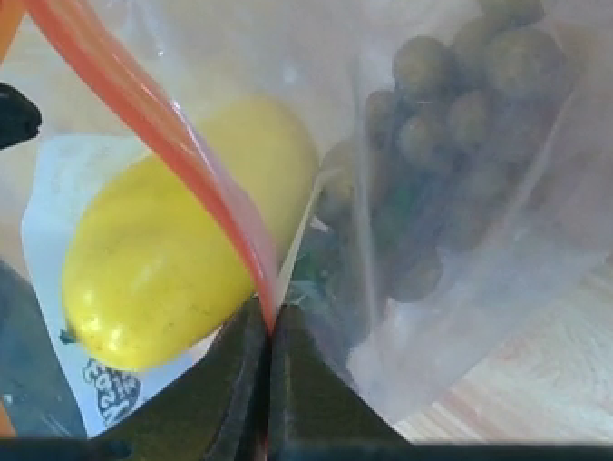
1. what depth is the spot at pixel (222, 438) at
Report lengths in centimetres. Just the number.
8.0
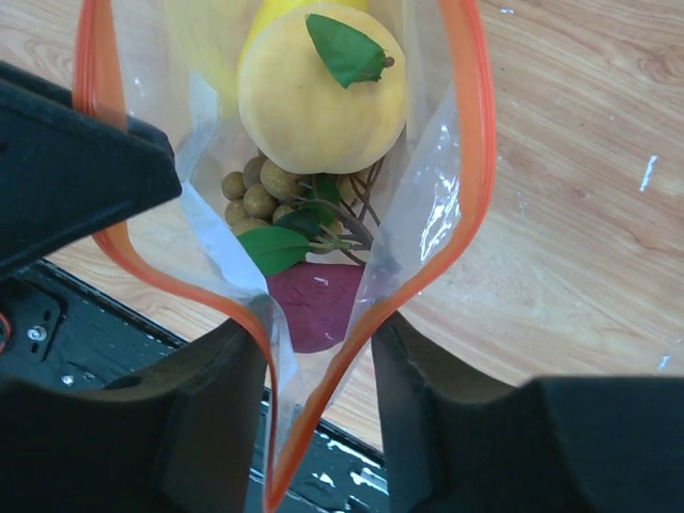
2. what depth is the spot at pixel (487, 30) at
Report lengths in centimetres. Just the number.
30.3
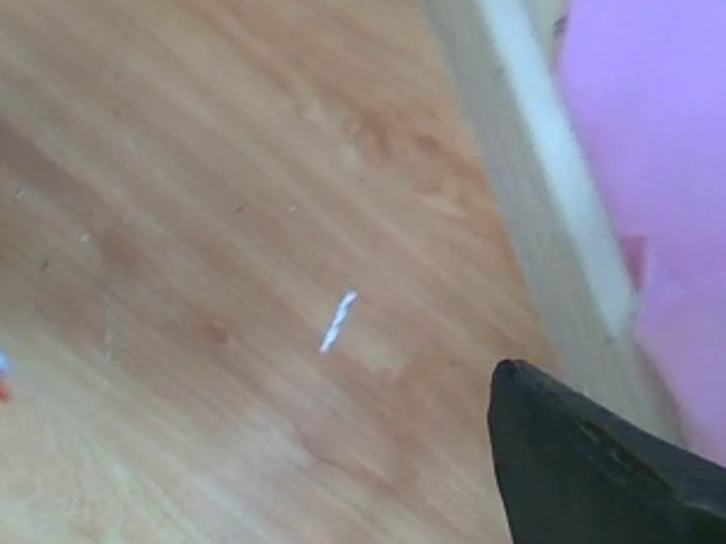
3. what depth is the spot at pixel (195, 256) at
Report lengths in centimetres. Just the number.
35.5
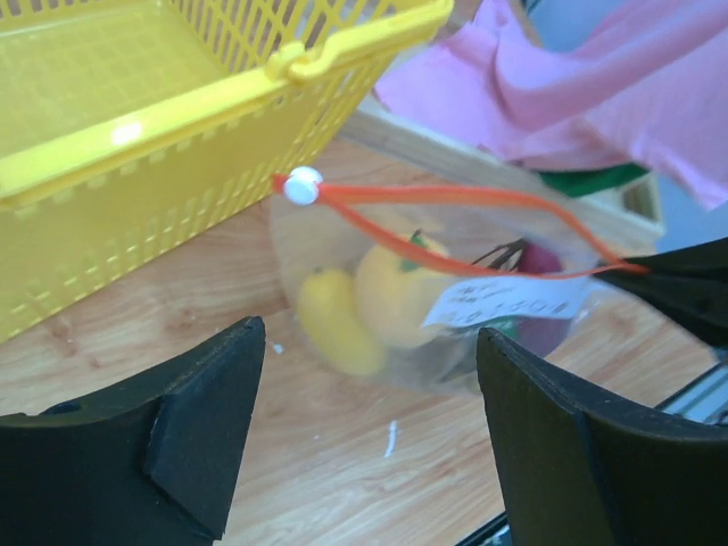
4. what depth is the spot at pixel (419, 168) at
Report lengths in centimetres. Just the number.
55.3
